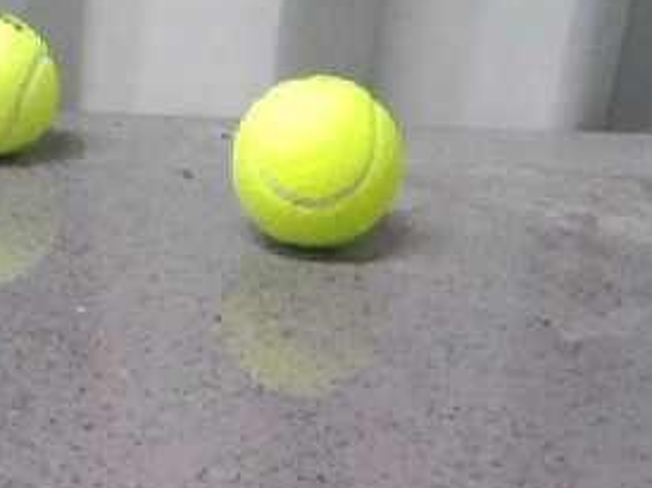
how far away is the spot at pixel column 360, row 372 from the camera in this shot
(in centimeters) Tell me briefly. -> The spot at pixel column 360, row 372 sits about 36.9 cm away.
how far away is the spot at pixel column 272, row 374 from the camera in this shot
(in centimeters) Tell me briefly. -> The spot at pixel column 272, row 374 sits about 36.1 cm away.
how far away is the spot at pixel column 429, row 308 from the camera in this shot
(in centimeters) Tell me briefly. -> The spot at pixel column 429, row 308 sits about 42.4 cm away.
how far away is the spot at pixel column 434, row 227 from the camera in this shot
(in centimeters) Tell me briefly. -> The spot at pixel column 434, row 227 sits about 50.8 cm away.
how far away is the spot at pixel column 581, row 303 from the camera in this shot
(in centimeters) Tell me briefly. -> The spot at pixel column 581, row 303 sits about 44.1 cm away.
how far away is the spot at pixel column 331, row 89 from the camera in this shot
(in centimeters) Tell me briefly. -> The spot at pixel column 331, row 89 sits about 45.4 cm away.
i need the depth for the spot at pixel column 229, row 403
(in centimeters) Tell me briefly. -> It's about 34.1 cm away.
